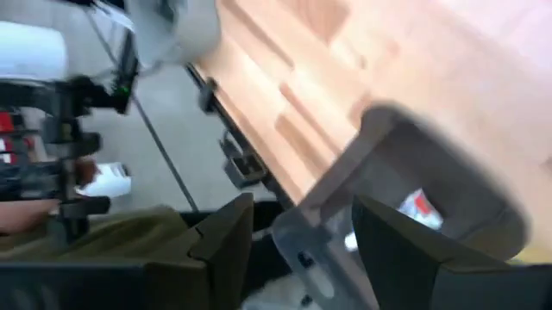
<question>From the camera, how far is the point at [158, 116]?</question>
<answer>248.3 cm</answer>
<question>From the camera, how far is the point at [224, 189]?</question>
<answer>194.7 cm</answer>
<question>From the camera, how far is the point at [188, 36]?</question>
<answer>42.7 cm</answer>
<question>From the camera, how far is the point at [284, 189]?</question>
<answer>40.9 cm</answer>
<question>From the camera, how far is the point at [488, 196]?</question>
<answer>24.8 cm</answer>
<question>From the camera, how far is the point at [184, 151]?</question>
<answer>225.4 cm</answer>
